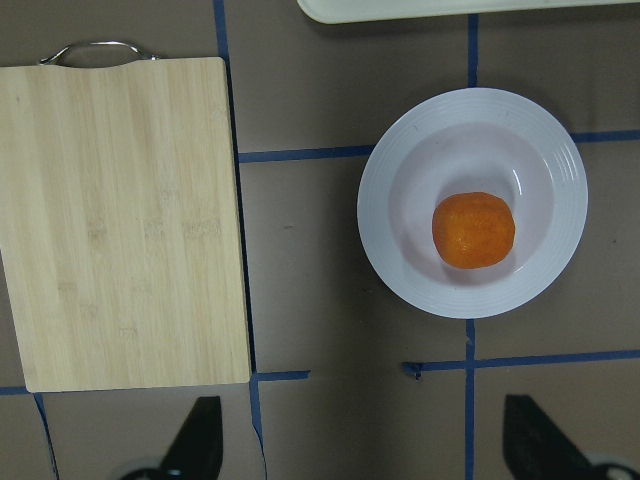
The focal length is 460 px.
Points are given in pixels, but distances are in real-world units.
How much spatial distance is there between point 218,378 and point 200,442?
1.311ft

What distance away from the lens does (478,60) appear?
45.1 centimetres

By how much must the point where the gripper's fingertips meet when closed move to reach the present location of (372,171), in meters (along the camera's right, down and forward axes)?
(0.034, -0.123, 0.278)

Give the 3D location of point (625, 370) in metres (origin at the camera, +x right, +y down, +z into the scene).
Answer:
(0.339, 0.148, 0.518)

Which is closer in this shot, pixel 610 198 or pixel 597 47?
pixel 597 47

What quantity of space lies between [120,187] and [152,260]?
0.080 m

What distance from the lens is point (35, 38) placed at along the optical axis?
43.8 centimetres

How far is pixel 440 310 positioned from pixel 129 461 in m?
0.392

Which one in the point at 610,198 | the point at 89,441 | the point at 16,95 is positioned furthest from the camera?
the point at 89,441

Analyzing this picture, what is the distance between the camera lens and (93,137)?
1.485 feet

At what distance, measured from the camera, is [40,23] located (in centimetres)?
43.6

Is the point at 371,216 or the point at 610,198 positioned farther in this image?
the point at 610,198

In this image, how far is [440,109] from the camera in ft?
1.409

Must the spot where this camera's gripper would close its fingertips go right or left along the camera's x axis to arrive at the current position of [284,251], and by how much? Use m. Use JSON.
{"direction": "left", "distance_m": 0.054}

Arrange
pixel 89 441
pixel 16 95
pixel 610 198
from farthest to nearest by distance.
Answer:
pixel 89 441 → pixel 610 198 → pixel 16 95

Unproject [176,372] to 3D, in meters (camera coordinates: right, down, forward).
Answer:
(-0.160, 0.144, 0.500)

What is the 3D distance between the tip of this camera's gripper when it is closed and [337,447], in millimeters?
411

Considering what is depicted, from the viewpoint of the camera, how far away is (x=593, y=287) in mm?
500

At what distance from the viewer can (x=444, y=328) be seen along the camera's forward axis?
505 millimetres

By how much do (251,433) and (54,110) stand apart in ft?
1.301

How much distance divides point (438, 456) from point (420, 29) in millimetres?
464

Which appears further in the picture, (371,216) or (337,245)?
(337,245)

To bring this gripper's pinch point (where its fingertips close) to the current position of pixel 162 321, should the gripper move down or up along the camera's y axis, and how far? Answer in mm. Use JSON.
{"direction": "down", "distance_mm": 29}

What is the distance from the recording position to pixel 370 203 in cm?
44.6

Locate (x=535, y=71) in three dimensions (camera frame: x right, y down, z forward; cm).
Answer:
(20.7, -16.5, 45.4)

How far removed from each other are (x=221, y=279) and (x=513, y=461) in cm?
38.1

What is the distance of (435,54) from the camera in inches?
17.67
